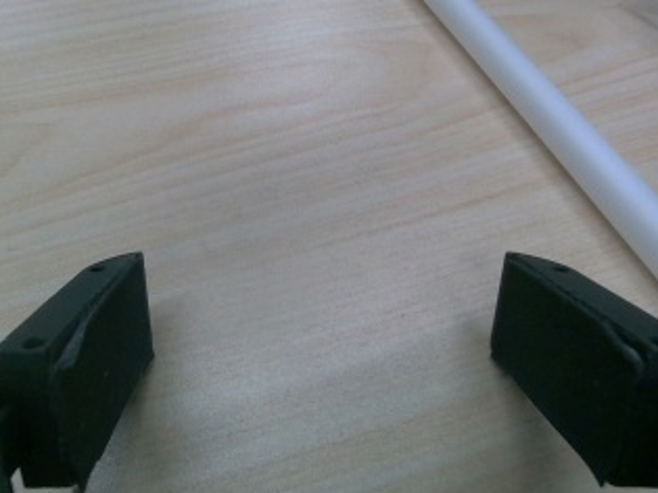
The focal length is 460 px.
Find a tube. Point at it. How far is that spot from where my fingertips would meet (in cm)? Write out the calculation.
Where the fingertips would meet: at (316, 281), depth ≈ 11.4 cm
Tube: at (588, 157), depth ≈ 13.1 cm
Ahead = object depth - fingertip depth = 13.1 - 11.4 = 1.7 cm
Right of the fingertips ≈ 8.1 cm
Down from the fingertips ≈ -3.5 cm
Straight-line distance = √(ahead² + right² + down²) = √(1.7² + 8.1² + (-3.5)²) = 9.0 cm
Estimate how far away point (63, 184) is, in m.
0.13
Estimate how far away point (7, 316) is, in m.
0.11
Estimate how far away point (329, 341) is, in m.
0.11
